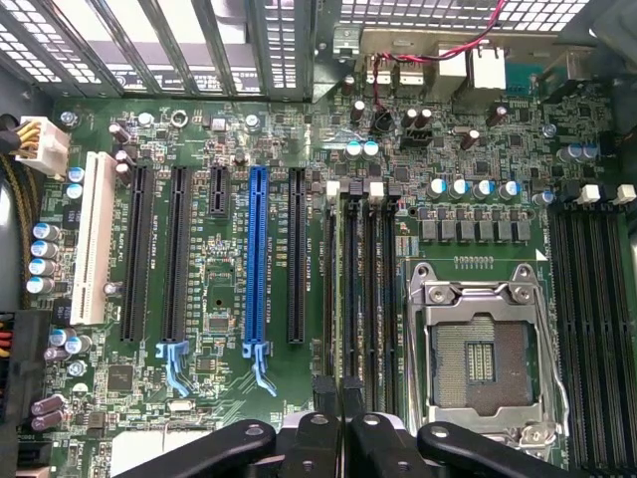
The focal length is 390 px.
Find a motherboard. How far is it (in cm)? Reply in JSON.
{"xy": [266, 254], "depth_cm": 20.8}
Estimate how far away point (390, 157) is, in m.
0.221
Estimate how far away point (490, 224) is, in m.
0.213
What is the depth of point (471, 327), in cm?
20.4
